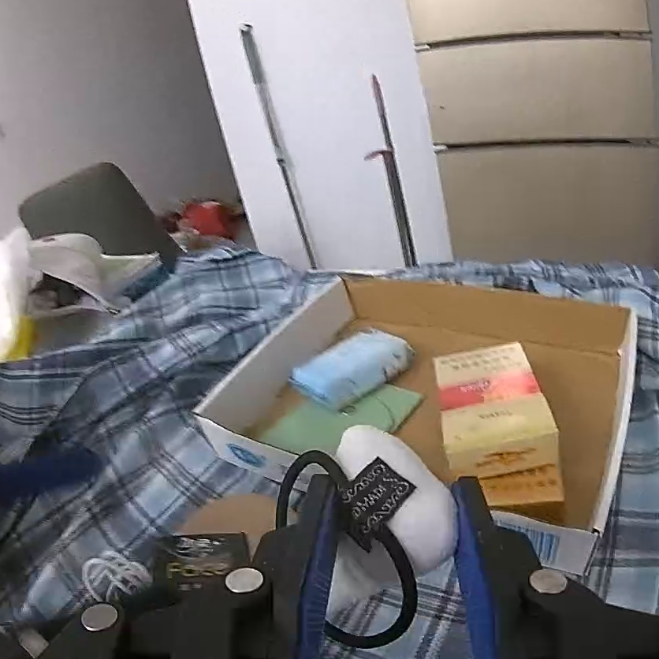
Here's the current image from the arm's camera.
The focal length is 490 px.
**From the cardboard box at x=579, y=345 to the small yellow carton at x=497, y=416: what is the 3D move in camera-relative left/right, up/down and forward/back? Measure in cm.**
left: 8 cm; down: 4 cm; back: 9 cm

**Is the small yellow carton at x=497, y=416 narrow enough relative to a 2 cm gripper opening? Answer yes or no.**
no

